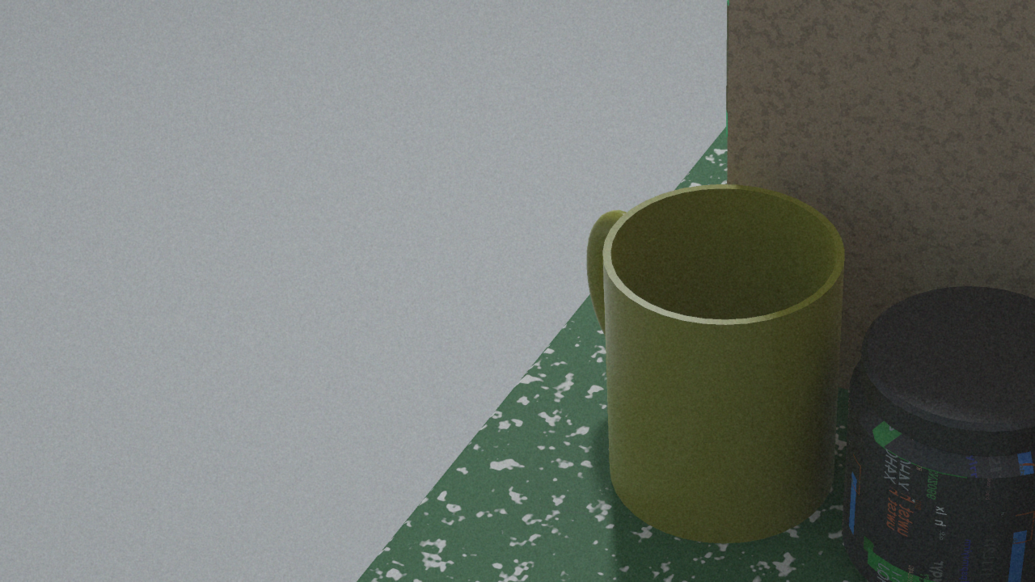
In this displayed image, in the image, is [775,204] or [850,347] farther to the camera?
[850,347]

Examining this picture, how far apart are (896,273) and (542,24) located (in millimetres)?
1798

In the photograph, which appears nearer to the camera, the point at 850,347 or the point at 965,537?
the point at 965,537

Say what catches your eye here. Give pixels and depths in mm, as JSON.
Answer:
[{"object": "mug", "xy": [720, 386], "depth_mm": 788}]

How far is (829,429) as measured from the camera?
83.0 centimetres

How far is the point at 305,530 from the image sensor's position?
192.1 cm

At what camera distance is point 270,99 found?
99.13 inches

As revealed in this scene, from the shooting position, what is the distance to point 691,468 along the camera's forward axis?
81.4 cm

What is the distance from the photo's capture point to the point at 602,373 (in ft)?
3.02

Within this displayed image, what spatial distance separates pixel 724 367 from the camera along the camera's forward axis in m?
0.78

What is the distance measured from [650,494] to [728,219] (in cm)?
11.2

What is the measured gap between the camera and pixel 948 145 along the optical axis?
816 millimetres

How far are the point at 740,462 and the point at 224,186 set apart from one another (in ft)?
5.34

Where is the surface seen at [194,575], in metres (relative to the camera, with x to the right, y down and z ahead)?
(-0.281, 0.247, 1.883)

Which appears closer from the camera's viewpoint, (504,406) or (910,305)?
(910,305)

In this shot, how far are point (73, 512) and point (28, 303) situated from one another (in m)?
0.34

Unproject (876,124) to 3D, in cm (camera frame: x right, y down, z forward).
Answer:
(13.7, -6.3, 82.4)

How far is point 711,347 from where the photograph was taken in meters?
0.78
